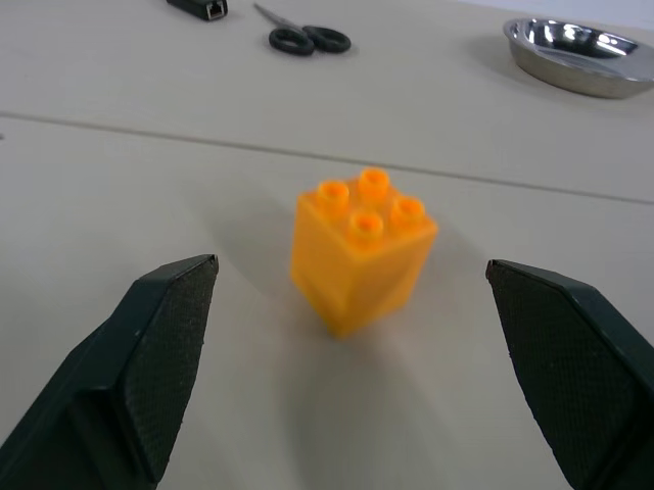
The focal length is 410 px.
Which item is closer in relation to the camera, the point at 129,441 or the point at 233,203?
the point at 129,441

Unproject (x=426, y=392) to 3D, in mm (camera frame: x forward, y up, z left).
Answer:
(125, -46, -31)

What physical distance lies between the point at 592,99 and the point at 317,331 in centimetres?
34.4

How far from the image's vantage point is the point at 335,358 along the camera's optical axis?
0.431 ft

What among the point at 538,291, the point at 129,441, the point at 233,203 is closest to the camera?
the point at 129,441

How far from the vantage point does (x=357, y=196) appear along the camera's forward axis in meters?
0.138

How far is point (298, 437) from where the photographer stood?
11.1cm

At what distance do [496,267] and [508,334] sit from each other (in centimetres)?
1.7

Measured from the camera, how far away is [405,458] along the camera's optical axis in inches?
4.33

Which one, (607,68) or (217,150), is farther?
(607,68)

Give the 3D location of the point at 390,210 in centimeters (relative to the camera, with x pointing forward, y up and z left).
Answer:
(13.3, 1.2, -2.1)

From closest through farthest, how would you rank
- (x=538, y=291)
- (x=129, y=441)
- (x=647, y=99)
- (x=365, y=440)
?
(x=129, y=441), (x=538, y=291), (x=365, y=440), (x=647, y=99)

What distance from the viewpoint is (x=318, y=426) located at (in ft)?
0.374

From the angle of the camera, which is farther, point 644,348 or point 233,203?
point 233,203

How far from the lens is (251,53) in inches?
13.06

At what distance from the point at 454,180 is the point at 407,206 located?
9.8 cm

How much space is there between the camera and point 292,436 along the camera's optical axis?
0.111 metres

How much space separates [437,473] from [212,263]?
0.082 metres

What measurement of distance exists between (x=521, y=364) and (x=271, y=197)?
134 millimetres

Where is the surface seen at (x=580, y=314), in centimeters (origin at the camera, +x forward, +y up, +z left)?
(6.9, -1.2, -4.4)

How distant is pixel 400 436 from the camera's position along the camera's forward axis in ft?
0.376

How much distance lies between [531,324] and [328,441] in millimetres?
64

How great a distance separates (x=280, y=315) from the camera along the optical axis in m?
0.141
